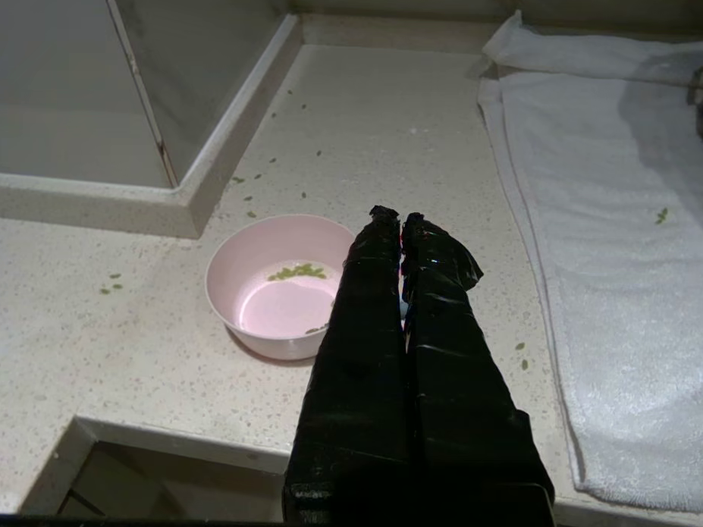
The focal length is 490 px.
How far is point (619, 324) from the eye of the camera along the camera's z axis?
357 millimetres

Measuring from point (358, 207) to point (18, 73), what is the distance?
10.30 inches

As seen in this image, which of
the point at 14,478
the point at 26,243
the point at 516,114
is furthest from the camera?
the point at 516,114

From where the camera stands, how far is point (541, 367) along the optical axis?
33.6 centimetres

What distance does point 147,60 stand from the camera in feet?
1.09

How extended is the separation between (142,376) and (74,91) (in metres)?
0.19

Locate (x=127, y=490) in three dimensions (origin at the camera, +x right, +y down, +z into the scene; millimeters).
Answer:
(-152, 154, 335)

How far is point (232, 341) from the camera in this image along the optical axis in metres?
0.34

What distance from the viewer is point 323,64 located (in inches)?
24.33

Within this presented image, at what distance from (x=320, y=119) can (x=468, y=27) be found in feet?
0.85

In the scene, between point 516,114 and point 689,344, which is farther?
point 516,114

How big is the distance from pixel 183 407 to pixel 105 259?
0.15 m

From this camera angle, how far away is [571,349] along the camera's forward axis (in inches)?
13.51

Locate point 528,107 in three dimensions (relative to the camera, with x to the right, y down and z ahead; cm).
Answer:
(19.0, -16.8, 54.2)

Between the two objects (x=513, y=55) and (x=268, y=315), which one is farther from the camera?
(x=513, y=55)

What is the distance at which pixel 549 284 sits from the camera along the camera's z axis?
0.38 meters

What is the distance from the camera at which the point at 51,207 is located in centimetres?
39.6

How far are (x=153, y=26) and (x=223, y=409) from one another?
0.26m

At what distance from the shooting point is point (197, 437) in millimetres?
293

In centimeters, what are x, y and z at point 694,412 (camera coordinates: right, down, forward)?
(21.1, 9.2, 30.6)

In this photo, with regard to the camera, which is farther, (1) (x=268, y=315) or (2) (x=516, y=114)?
(2) (x=516, y=114)

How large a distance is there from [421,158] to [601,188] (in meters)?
0.17

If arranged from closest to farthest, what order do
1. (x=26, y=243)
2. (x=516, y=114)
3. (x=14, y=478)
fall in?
(x=14, y=478)
(x=26, y=243)
(x=516, y=114)
